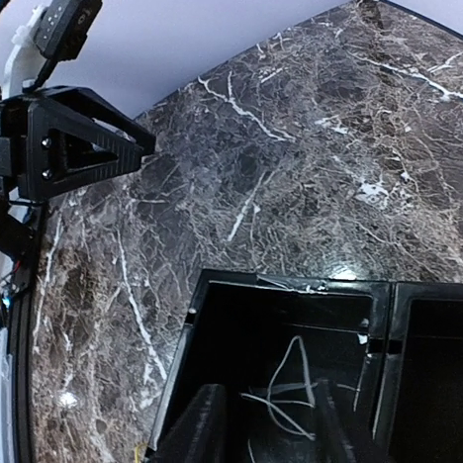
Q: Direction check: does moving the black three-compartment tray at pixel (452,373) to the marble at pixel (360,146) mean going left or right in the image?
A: left
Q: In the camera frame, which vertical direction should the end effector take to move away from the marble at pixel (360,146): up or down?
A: down
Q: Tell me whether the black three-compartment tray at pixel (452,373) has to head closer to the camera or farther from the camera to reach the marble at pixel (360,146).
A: farther
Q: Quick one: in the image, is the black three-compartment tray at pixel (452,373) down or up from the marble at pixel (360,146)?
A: down
